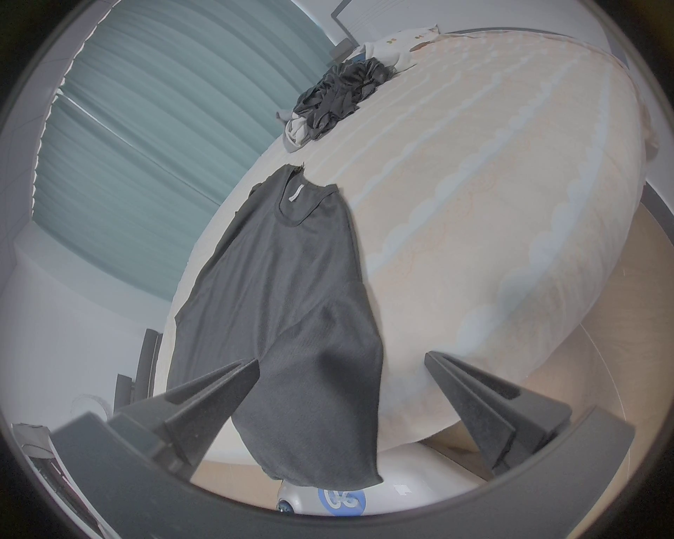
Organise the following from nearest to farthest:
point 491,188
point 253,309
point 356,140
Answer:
point 491,188, point 253,309, point 356,140

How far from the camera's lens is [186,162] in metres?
1.109

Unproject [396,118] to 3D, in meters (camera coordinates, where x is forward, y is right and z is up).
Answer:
(0.209, 0.087, 0.220)

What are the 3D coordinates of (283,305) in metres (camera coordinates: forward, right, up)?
(0.168, -0.051, -0.034)

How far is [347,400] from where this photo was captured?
90 millimetres

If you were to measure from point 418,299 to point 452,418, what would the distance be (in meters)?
0.068

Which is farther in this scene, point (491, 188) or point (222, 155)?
point (222, 155)

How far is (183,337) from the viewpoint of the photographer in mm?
375

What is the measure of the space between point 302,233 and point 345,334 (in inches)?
5.27

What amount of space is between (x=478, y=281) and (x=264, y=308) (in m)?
0.186

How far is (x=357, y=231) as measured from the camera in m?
0.156

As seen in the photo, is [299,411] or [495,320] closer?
[495,320]

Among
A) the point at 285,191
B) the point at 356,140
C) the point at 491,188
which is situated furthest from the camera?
the point at 285,191

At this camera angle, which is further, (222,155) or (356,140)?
(222,155)

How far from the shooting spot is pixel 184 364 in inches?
11.93

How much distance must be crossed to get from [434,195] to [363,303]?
9.5 centimetres

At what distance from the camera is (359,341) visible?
0.105 metres

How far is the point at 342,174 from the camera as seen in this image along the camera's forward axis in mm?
219

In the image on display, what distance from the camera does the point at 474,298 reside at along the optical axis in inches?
3.18

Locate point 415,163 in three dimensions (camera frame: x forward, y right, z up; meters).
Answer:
(0.147, 0.074, 0.099)

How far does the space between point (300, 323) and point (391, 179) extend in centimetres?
15.1

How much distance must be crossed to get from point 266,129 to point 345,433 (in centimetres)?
176.4

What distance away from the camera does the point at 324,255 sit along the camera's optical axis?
16.4 centimetres
